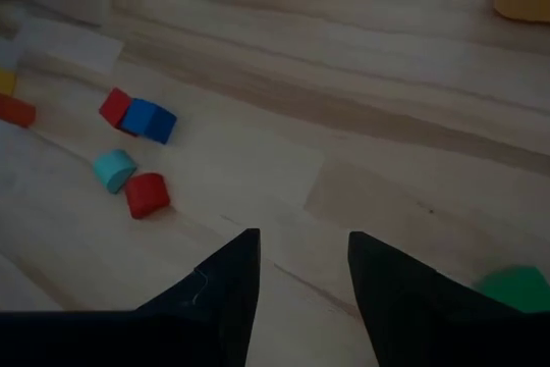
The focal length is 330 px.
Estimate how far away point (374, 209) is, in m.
0.236
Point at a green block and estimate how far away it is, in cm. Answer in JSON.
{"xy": [516, 285], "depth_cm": 17.4}
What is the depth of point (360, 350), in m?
0.222
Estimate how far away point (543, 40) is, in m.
0.218
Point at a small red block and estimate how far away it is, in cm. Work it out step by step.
Position in the image: (116, 105)
Opposite edges: (114, 126), (132, 99)
Size in the image = √((132 - 114)² + (126 - 99)²) = 32 px
Real size ≈ 3.0 cm
Depth = focal length × real size / size in the image = 330 × 3.0 / 32 = 30.9 cm
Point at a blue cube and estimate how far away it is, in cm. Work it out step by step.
Position in the image: (148, 121)
Opposite edges: (128, 112), (171, 129)
Size in the image = √((171 - 128)² + (129 - 112)²) = 46 px
Real size ≈ 4.0 cm
Depth = focal length × real size / size in the image = 330 × 4.0 / 46 = 28.7 cm
